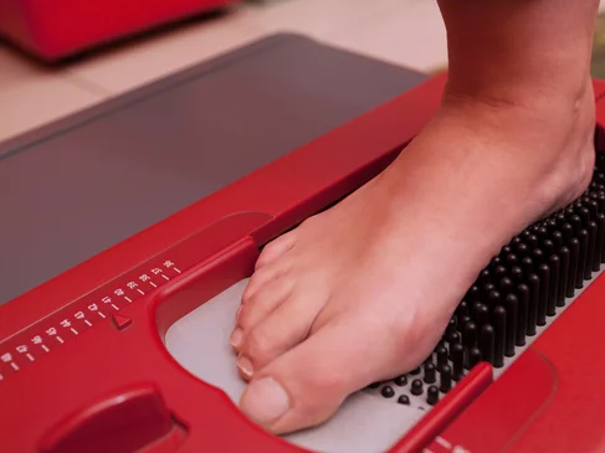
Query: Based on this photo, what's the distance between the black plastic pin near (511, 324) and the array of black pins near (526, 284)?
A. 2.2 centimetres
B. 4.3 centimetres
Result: A
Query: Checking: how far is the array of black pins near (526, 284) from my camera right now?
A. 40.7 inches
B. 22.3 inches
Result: B
